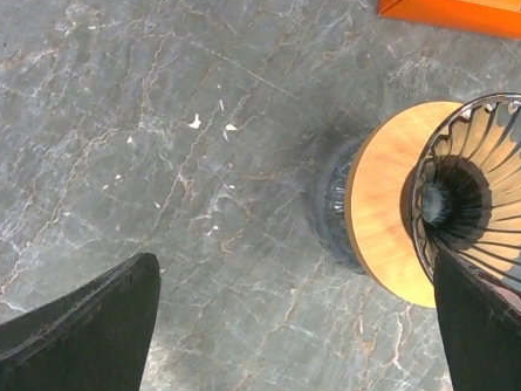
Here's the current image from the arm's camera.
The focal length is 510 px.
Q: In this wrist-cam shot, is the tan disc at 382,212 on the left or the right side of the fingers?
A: right
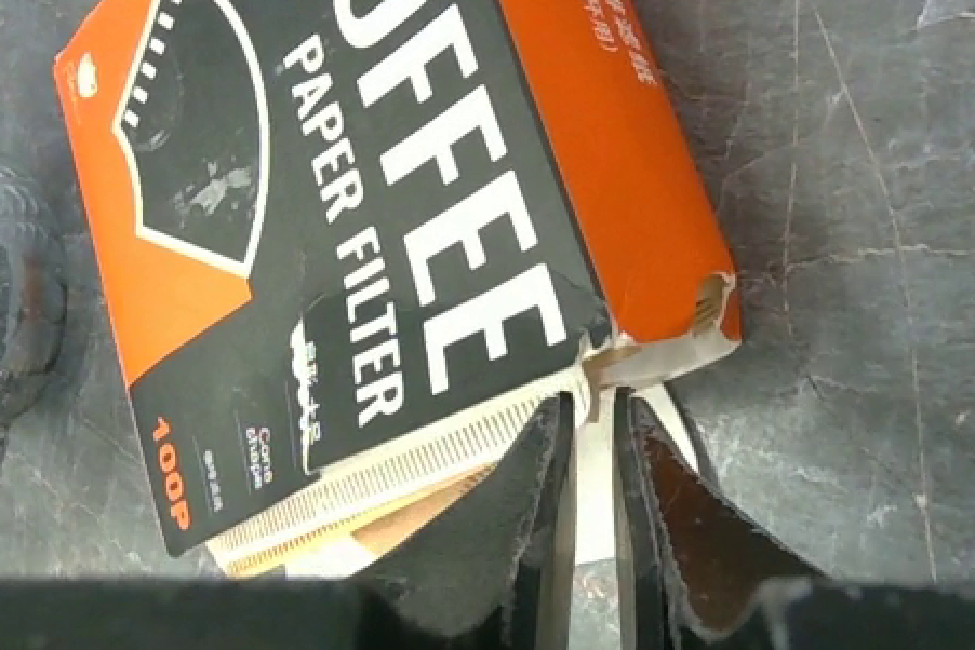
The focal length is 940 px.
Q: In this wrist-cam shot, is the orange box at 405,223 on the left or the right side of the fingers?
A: left
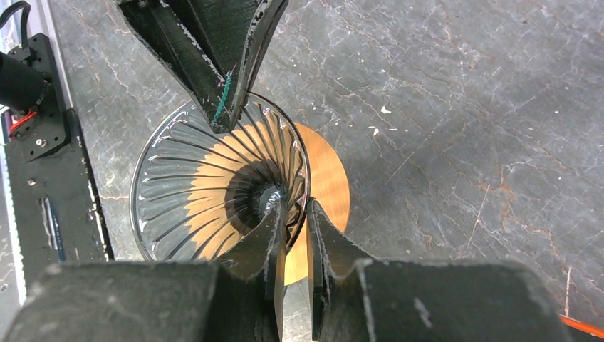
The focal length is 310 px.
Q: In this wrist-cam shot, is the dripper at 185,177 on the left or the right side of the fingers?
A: left
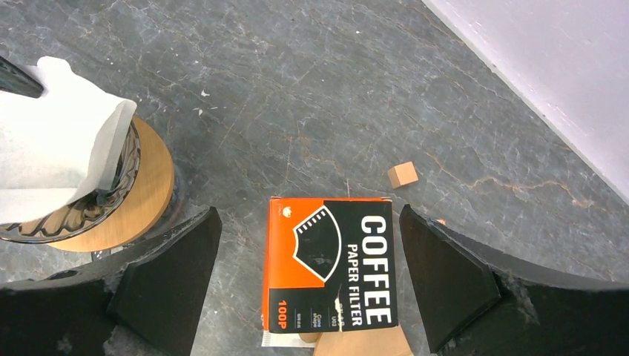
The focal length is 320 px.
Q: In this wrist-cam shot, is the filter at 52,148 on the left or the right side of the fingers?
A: left
